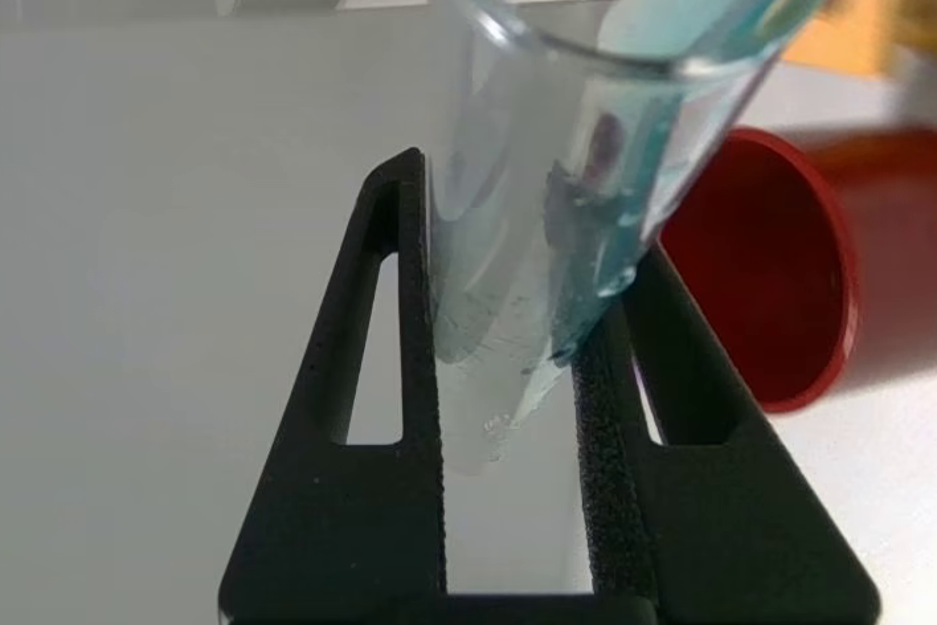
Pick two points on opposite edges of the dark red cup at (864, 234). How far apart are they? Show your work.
Real size ≈ 6.8 cm
Opposite edges: (832, 132), (907, 371)
Size in pixels = √((907 - 832)² + (371 - 132)²) = 250 px
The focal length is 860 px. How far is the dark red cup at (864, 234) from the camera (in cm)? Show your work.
Depth = focal length · real size / size in pixels = 860 · 6.8 / 250 = 23.4 cm
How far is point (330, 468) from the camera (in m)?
0.08
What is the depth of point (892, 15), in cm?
19.7
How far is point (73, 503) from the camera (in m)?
0.41
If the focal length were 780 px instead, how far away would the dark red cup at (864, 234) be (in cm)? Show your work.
Depth = focal length · real size / size in pixels = 780 · 6.8 / 250 = 21.2 cm
